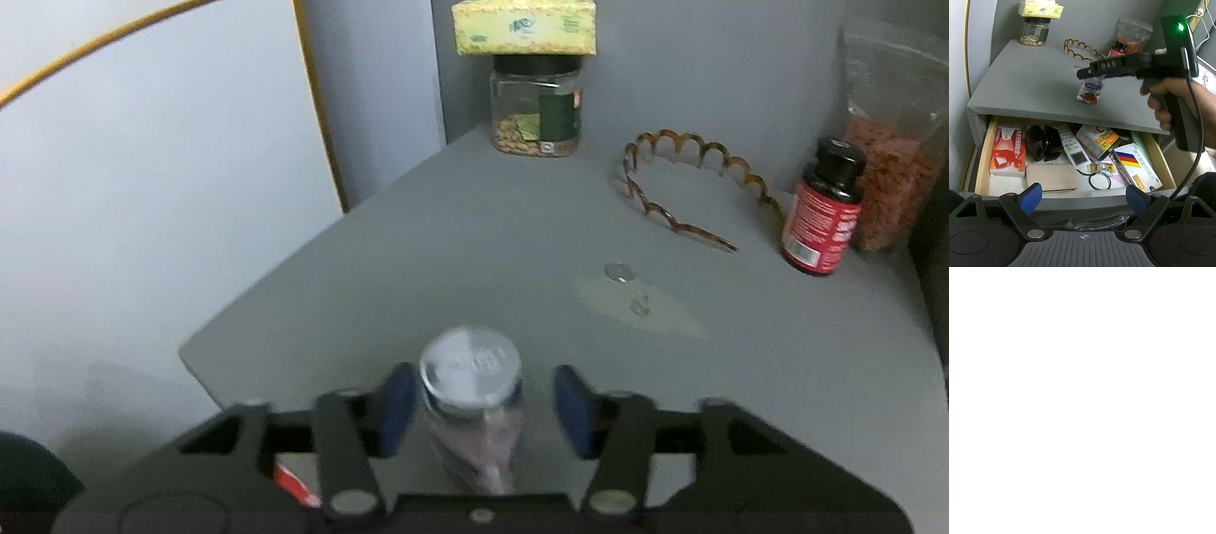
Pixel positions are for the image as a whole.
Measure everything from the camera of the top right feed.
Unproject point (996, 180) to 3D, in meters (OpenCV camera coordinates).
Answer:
(-0.167, 0.086, 0.273)

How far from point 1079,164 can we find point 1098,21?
50.4 centimetres

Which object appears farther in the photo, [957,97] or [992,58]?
[992,58]

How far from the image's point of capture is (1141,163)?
38.9cm

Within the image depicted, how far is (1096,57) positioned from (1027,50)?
0.766 feet

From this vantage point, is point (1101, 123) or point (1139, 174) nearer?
point (1101, 123)

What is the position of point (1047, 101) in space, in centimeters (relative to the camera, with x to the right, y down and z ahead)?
(-5.9, -5.6, 27.1)

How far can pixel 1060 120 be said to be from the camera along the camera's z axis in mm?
265

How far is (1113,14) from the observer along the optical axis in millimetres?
474

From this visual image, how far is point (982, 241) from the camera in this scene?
0.146 ft

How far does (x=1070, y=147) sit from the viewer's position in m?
0.369

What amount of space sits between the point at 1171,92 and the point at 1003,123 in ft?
1.106

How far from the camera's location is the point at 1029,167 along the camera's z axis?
1.034 ft

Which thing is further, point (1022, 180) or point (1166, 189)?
point (1166, 189)

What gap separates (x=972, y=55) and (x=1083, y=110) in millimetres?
418

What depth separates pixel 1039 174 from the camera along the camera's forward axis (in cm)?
31.2

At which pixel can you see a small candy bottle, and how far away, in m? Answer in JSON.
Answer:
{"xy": [1090, 92], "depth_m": 0.282}

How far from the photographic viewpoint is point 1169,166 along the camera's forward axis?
1.469ft
